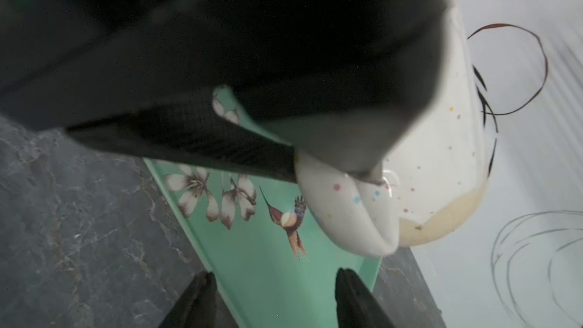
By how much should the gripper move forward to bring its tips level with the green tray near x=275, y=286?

9 centimetres

